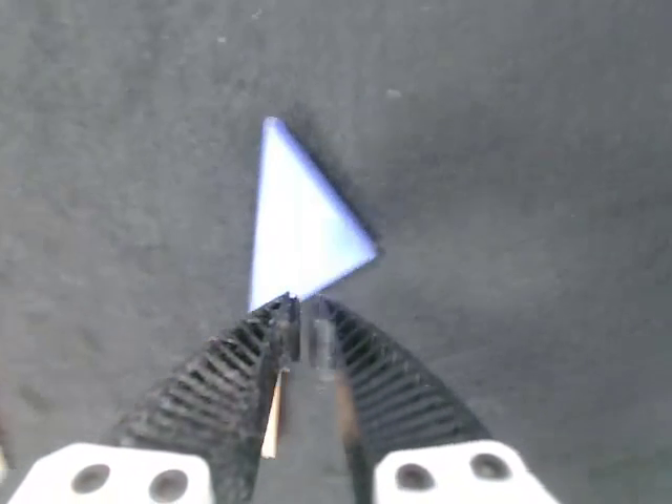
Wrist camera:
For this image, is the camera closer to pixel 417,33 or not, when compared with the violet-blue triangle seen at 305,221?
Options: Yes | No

Yes

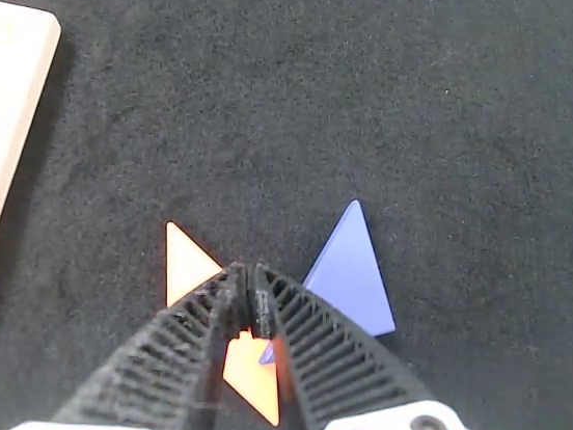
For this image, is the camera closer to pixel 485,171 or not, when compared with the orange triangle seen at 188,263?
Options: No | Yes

No

